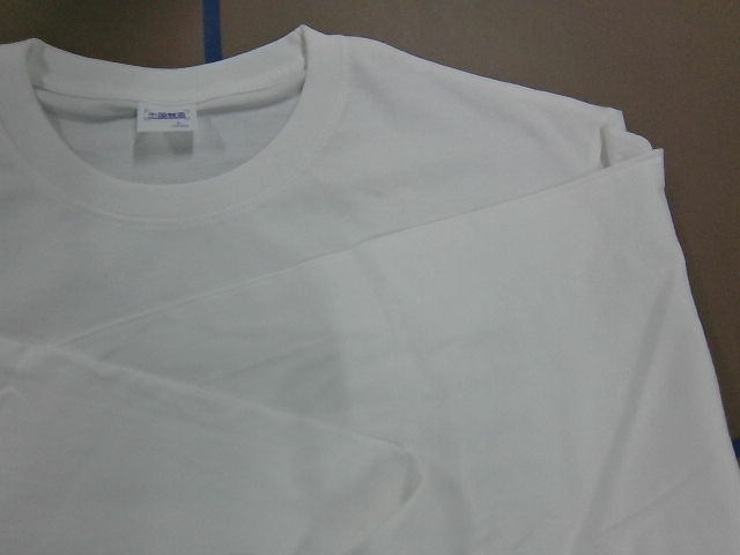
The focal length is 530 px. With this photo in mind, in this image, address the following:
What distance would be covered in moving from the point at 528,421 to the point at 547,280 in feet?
0.259

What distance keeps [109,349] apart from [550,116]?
28.7 centimetres

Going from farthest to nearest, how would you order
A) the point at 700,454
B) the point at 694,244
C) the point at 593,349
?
1. the point at 694,244
2. the point at 593,349
3. the point at 700,454

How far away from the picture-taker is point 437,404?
0.270 metres

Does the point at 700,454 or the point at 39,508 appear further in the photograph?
the point at 700,454

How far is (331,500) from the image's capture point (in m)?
0.248

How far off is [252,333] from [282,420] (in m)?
0.045

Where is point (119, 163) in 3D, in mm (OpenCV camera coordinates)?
(-135, -60, 286)

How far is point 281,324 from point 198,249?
59 millimetres

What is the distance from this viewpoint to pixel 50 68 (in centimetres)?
29.5

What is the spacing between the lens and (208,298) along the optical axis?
0.270m

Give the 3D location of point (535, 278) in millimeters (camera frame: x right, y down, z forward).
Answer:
(92, 1, 300)

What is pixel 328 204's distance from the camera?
0.297 m

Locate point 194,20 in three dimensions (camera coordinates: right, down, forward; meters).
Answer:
(-0.106, -0.153, 0.320)

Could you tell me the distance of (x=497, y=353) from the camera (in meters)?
0.283

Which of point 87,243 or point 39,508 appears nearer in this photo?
point 39,508

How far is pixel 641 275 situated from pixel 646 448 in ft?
0.308

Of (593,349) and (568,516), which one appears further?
(593,349)

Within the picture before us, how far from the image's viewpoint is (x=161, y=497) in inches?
9.35

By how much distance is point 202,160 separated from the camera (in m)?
0.294

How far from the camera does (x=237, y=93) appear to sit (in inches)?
12.14

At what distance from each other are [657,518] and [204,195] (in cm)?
27.7

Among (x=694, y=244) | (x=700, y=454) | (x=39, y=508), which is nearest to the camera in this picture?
(x=39, y=508)
